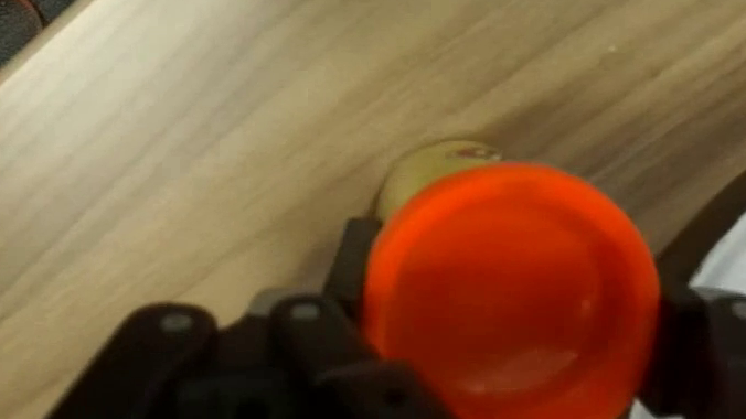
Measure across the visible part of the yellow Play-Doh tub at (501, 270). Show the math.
Physical size ≈ 4.9 cm
Edge pixels: (369, 251), (651, 353)
Size in the image = sqrt((651 - 369)^2 + (353 - 251)^2) = 300 px
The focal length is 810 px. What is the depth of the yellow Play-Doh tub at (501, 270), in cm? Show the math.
Depth = focal length * physical size / size in the image = 810 * 4.9 / 300 = 13.2 cm
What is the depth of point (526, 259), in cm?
13.6
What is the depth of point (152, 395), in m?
0.102
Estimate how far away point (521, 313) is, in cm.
13.7
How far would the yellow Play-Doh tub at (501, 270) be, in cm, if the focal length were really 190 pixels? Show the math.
Depth = focal length * physical size / size in the image = 190 * 4.9 / 300 = 3.1 cm
